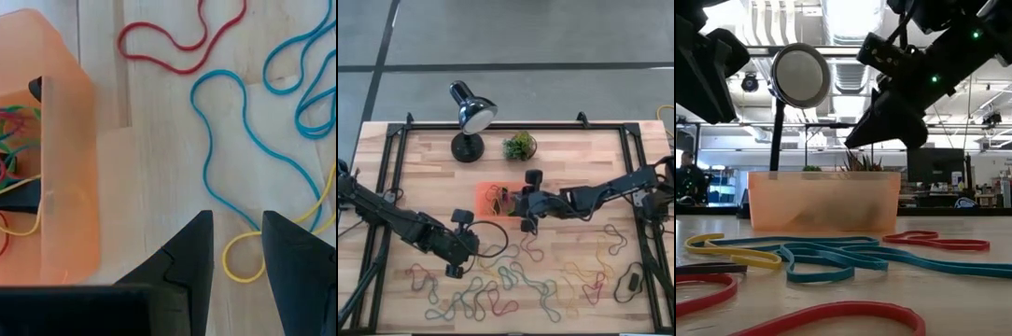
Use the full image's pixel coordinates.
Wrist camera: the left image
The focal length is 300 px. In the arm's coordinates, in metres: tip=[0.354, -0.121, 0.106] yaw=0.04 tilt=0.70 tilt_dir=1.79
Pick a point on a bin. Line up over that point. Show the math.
Bin: pixel (58, 187)
Where the gripper would land: (248, 248)
Error right in the picture: about -0.108 m
Error up in the picture: about 0.031 m
Picture right, in the arm's axes = (cos(yaw), sin(yaw)) = (cos(0.04), sin(0.04)) = (0.999, 0.040)
Picture up, in the arm's axes = (-sin(yaw), cos(yaw)) = (-0.040, 0.999)
Move = error right * picture right + error up * picture up = -0.108 * (0.999, 0.040) + 0.031 * (-0.040, 0.999) = (-0.109, 0.027) m
New position = tip + move = (0.354, -0.121) + (-0.109, 0.027) = (0.245, -0.094) m
Length of the move = sqrt((-0.109)^2 + 0.027^2) = 0.112 m
Lined up before moving (within 0.02 m)? 0.112 >= 0.02, so no
